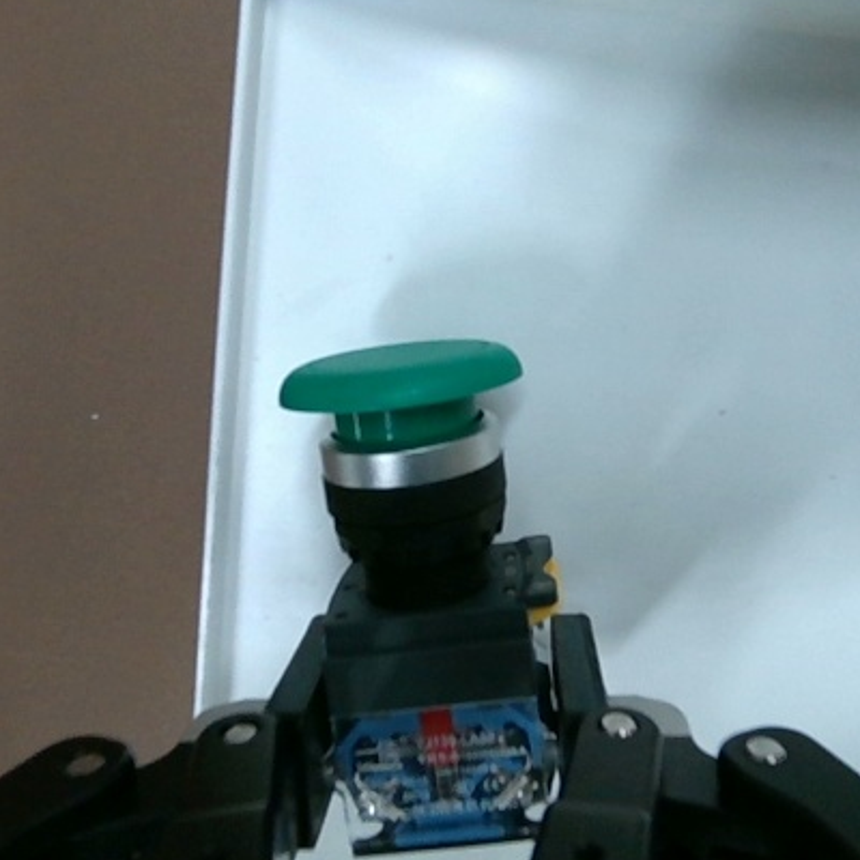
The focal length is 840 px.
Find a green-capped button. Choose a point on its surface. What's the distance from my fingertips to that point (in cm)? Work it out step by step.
Where the fingertips would meet: pixel (449, 656), depth ~ 16.4 cm
Green-capped button: pixel (400, 394), depth ~ 14.1 cm
Ahead = object depth - fingertip depth = 14.1 - 16.4 = -2.3 cm
Right of the fingertips ~ -0.7 cm
Down from the fingertips ~ -5.3 cm
Total distance = sqrt(ahead**2 + right**2 + down**2) = sqrt((-2.3)**2 + (-0.7)**2 + (-5.3)**2) = 5.8 cm
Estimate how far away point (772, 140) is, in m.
0.195
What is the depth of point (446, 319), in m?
0.204
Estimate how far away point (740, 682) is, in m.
0.214
